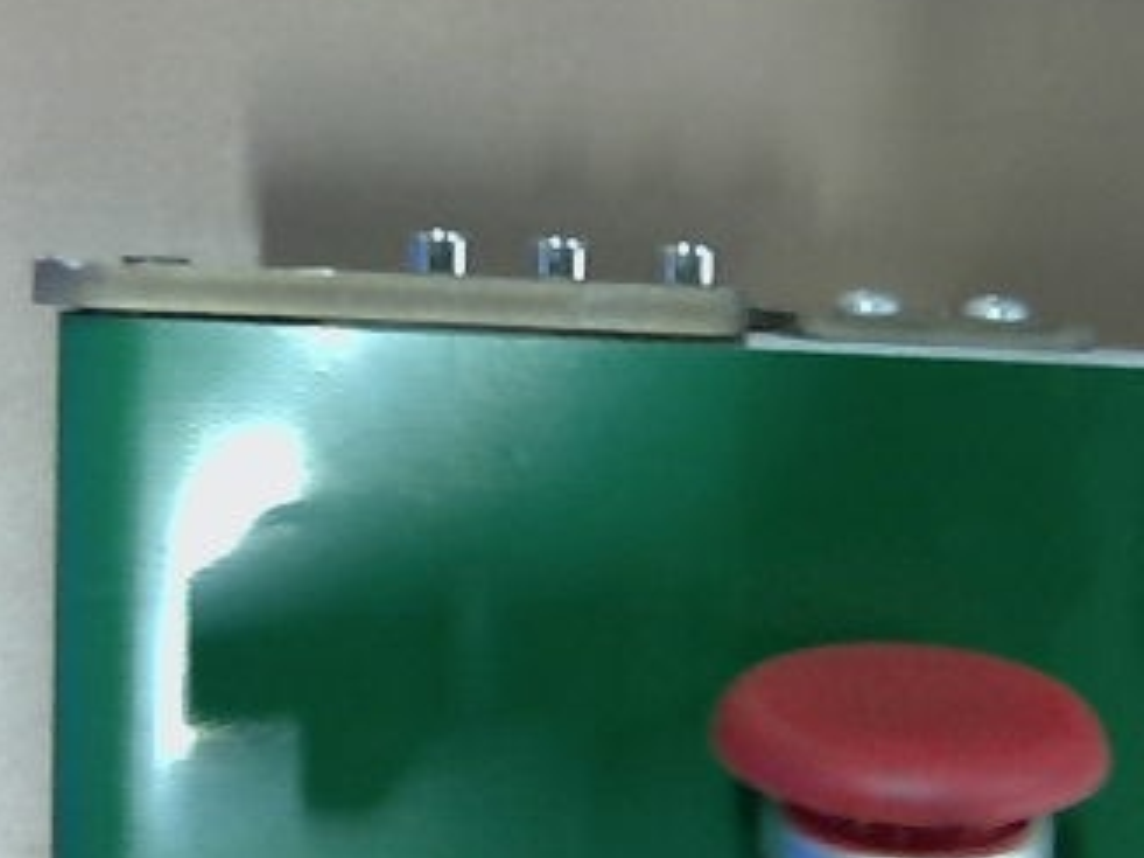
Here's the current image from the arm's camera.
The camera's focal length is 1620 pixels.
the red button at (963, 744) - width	2 cm
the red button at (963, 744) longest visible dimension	4 cm
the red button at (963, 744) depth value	18 cm
